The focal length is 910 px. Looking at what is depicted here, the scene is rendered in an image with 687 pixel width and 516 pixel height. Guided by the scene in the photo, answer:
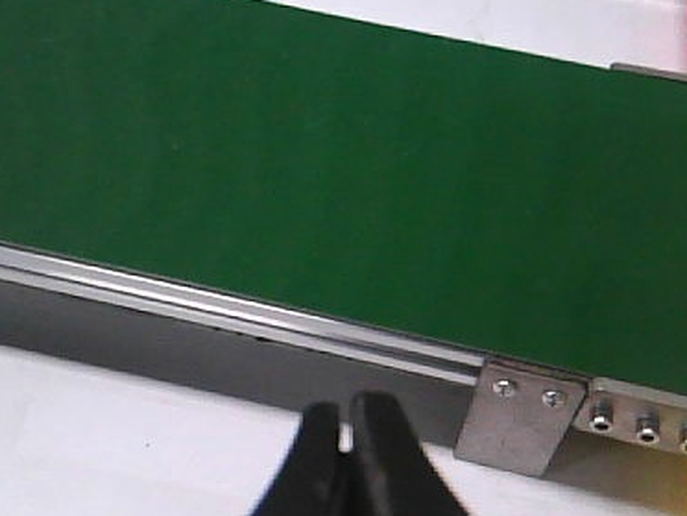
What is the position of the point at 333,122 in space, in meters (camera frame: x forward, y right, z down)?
(0.350, -0.004, -0.052)

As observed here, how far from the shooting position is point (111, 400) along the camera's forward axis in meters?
0.353

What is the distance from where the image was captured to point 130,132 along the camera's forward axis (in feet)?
1.114

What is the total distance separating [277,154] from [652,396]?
155 mm

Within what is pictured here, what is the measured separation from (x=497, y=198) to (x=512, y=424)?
0.080 m

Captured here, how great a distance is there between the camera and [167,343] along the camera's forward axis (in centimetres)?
33.2

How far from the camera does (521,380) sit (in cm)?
29.4

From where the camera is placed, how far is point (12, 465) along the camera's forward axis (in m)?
0.336

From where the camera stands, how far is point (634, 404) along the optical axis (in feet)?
0.943

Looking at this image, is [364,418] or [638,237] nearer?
[364,418]

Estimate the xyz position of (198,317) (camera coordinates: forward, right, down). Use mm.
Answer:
(307, -49, 20)

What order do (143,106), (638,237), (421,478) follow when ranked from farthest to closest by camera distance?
1. (143,106)
2. (638,237)
3. (421,478)

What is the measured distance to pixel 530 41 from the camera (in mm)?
493

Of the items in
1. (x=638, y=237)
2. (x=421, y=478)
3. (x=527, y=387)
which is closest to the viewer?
(x=421, y=478)

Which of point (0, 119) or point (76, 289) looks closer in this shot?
point (76, 289)

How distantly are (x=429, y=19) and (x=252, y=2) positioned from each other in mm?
145

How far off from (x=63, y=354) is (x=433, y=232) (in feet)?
0.499

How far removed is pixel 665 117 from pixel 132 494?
250mm

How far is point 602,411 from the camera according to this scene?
0.954 feet

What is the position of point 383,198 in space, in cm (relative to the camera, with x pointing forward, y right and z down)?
(32.9, 1.4, -2.1)

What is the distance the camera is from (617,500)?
34.1cm

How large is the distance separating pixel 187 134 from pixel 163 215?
0.040 metres

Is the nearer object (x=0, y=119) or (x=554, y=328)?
(x=554, y=328)
